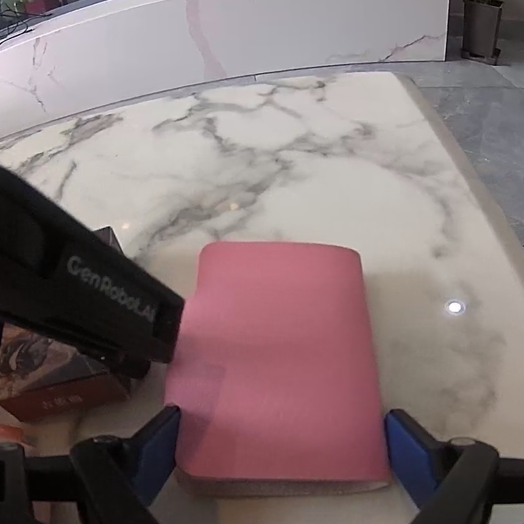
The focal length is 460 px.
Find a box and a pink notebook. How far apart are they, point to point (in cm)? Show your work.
Box: at (63, 382), depth ≈ 16.1 cm
Pink notebook: at (282, 364), depth ≈ 14.2 cm
Difference across the image ≈ 8.6 cm
Depth difference = 16.1 - 14.2 = 1.9 cm
Total distance = √(difference across the image² + depth difference²) = √(8.6² + 1.9²) = 8.8 cm
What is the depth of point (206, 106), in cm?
32.9
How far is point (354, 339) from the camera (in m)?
0.148
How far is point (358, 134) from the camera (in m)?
0.285
